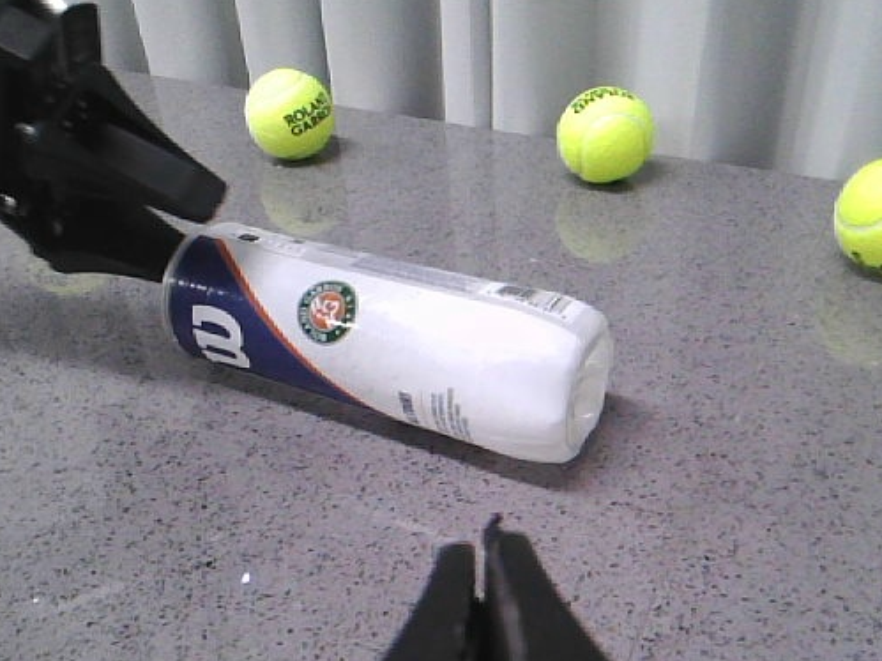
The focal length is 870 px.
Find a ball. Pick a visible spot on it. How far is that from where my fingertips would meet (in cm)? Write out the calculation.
Where the fingertips would meet: pixel (492, 603), depth ≈ 11.7 cm
Ball: pixel (607, 129), depth ≈ 59.8 cm
Forward = object depth − fingertip depth = 59.8 − 11.7 = 48.1 cm
Right of the fingertips ≈ 9.1 cm
Down from the fingertips ≈ -19.3 cm
Straight-line distance = √(forward² + right² + down²) = √(48.1² + 9.1² + (-19.3)²) = 52.6 cm
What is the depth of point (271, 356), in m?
0.39
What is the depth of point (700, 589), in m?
0.33
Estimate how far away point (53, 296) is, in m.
0.53
